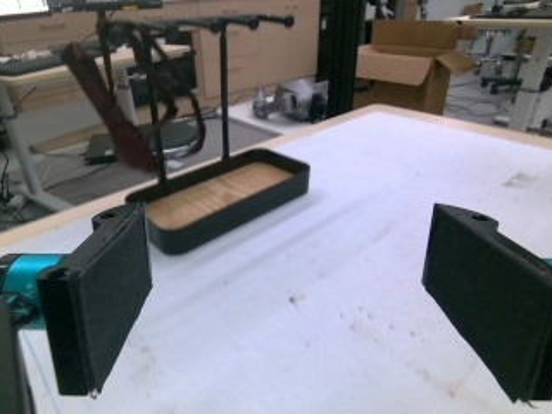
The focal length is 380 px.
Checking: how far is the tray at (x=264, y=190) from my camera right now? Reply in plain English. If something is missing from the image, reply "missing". 39.6 centimetres.
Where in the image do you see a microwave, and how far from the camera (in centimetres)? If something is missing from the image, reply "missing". missing
